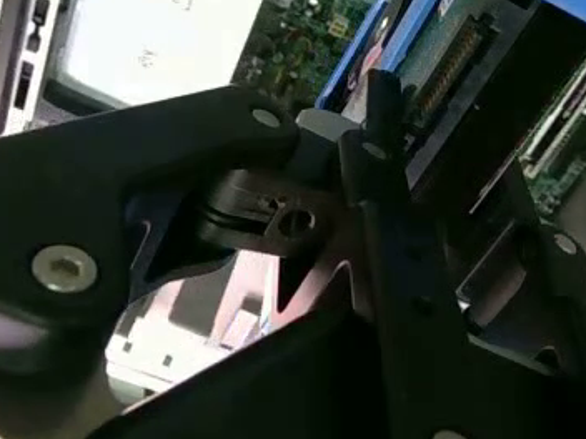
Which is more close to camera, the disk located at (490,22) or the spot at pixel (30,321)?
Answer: Should be the spot at pixel (30,321).
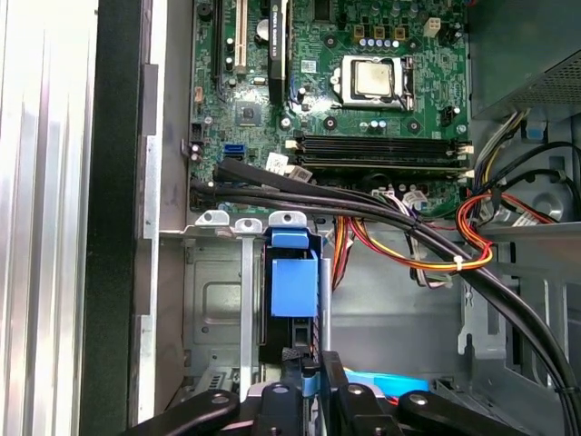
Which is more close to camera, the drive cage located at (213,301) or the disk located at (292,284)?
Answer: Should be the disk.
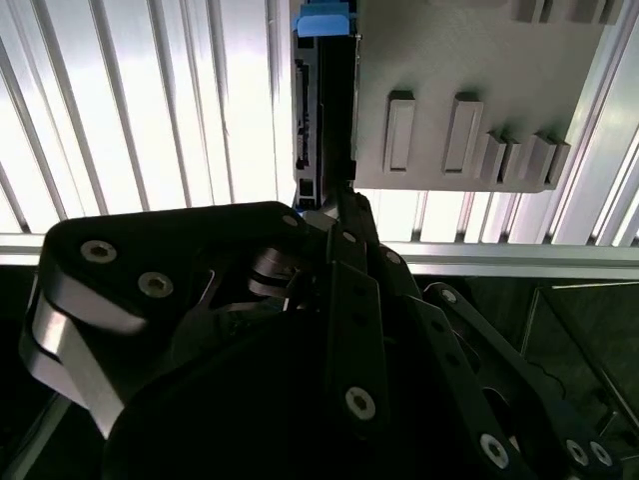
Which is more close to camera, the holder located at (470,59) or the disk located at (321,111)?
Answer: Should be the disk.
